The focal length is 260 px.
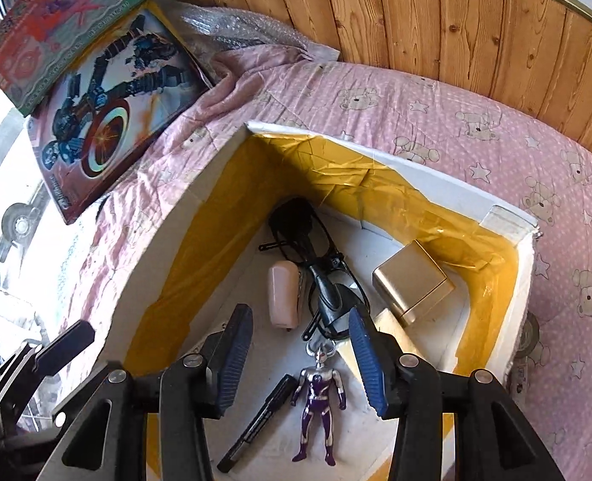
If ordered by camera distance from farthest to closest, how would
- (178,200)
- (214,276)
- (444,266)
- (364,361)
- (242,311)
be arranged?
(214,276) > (444,266) > (178,200) > (242,311) > (364,361)

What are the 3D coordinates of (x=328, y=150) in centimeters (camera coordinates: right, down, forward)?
(2.2, -6.2, 17.3)

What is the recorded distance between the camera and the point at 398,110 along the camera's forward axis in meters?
0.312

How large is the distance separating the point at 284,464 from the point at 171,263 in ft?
0.698

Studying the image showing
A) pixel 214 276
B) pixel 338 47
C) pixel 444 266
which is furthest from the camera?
pixel 338 47

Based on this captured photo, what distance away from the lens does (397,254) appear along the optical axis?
0.631ft

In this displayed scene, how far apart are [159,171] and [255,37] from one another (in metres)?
0.314

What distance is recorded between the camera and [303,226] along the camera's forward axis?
0.254 metres

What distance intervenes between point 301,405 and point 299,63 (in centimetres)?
52.0

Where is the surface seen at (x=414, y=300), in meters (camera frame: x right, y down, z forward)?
(0.087, 0.044, 0.176)

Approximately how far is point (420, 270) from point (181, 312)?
209mm

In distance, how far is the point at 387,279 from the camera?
0.620 feet

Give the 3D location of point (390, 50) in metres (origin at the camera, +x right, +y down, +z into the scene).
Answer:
(0.157, -0.320, 0.335)

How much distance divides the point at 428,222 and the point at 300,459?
236mm

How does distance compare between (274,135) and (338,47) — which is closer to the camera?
(274,135)

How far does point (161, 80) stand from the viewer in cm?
37.9

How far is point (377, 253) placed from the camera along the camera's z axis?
24.4 centimetres

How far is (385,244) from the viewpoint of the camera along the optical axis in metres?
0.246

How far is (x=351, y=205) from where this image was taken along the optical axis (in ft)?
0.735

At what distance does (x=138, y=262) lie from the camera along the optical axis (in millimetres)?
165

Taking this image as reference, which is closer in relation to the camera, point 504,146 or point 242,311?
point 242,311

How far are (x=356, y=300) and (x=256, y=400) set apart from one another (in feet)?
0.447

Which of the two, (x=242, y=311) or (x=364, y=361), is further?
(x=242, y=311)
